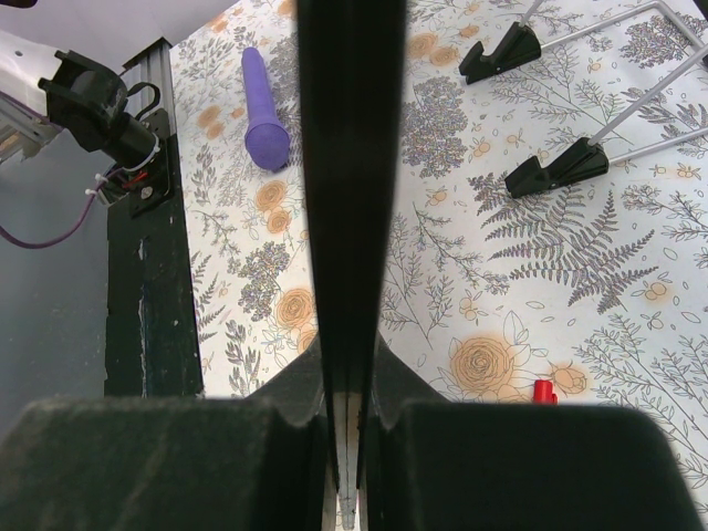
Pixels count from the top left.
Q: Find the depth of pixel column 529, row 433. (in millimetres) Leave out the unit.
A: 33
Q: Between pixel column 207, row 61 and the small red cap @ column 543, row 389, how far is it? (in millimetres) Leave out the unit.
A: 672
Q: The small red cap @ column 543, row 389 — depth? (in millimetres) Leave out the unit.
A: 276
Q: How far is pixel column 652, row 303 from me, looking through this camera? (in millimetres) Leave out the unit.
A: 278
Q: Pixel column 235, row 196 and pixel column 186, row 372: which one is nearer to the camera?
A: pixel column 186, row 372
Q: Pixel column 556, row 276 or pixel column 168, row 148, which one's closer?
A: pixel column 556, row 276
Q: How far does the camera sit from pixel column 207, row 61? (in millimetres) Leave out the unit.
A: 679
